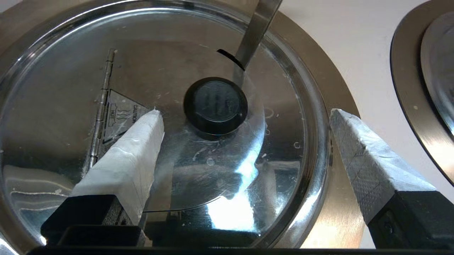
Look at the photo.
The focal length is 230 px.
Does nudging the black knob on its left side, as the camera sees it, move it farther or closer, relative to the lid?
Farther
Is the lid's pixel x-coordinate greater than half the image width?
No
